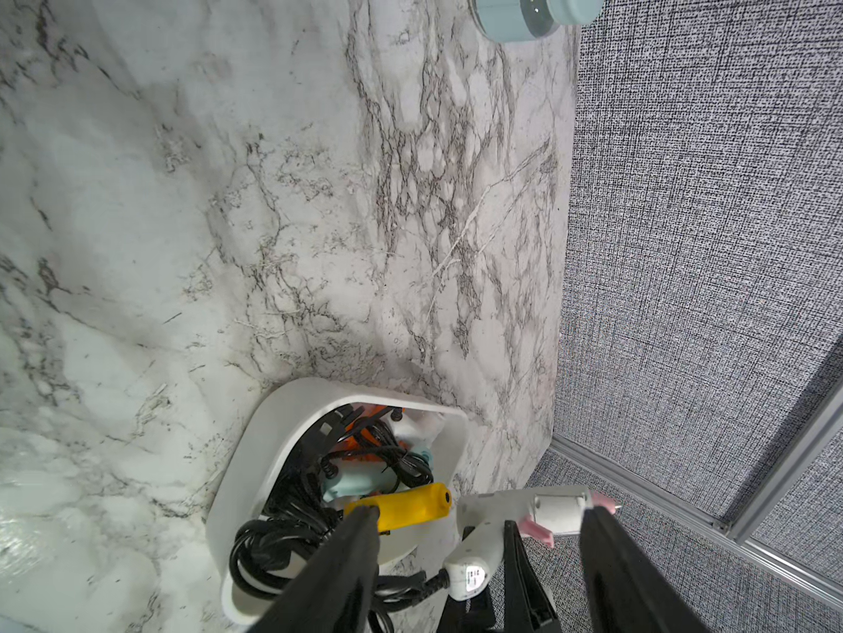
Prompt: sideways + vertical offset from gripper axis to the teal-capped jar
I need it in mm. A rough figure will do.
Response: It needs 31 mm to the right and 166 mm up.

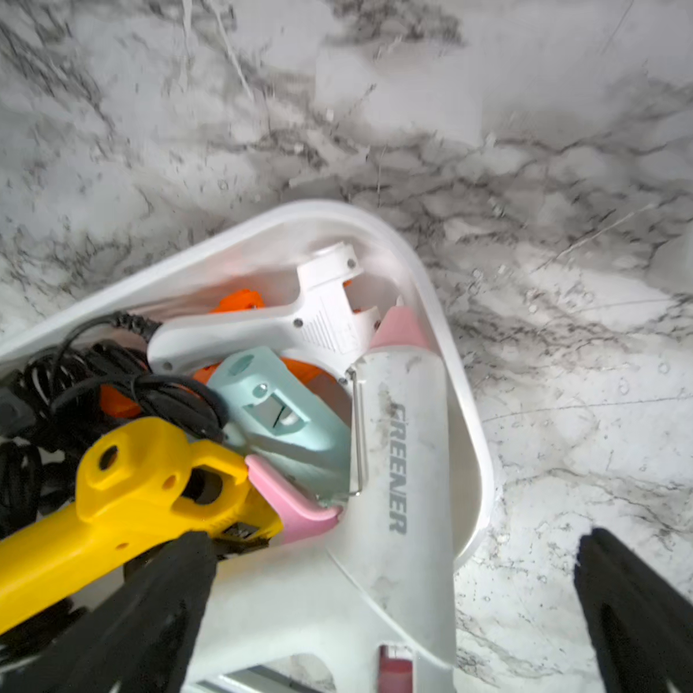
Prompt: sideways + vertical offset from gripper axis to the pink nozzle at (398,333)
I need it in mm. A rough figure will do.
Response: It needs 0 mm to the right and 15 mm up.

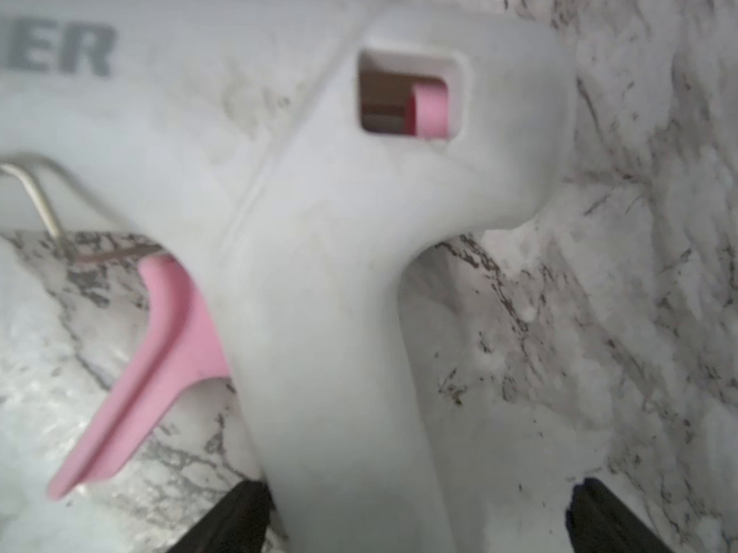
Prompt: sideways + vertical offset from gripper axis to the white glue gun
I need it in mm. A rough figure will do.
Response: It needs 36 mm to the left and 86 mm up.

